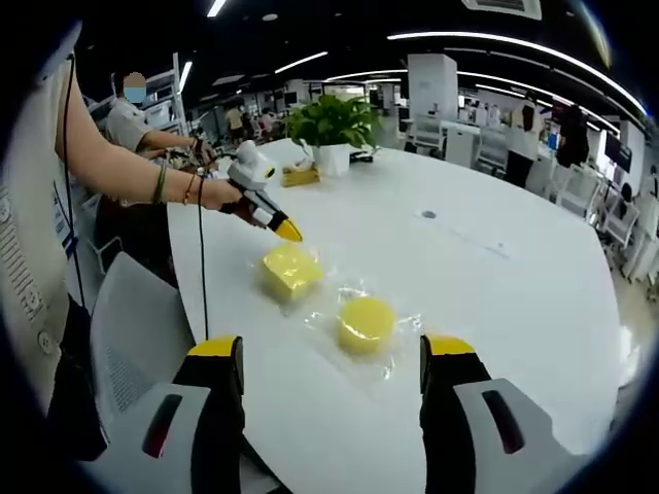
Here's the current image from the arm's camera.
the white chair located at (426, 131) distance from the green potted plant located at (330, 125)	302 cm
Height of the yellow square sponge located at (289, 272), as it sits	4 cm
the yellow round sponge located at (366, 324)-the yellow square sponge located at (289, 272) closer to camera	the yellow round sponge
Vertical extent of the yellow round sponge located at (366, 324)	4 cm
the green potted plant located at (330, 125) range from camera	66 cm
